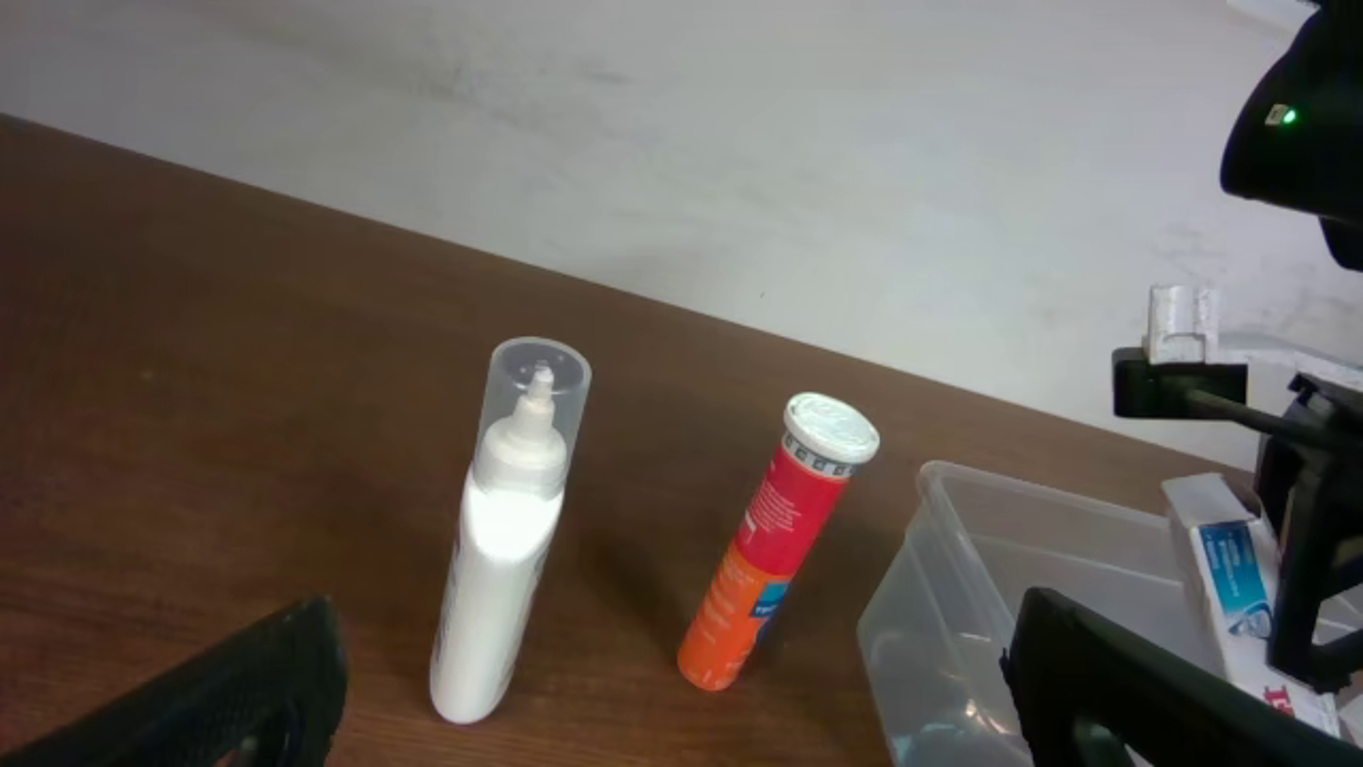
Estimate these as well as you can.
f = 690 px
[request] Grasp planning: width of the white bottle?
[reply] roughly 2.6 cm
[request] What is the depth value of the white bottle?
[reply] roughly 20.1 cm
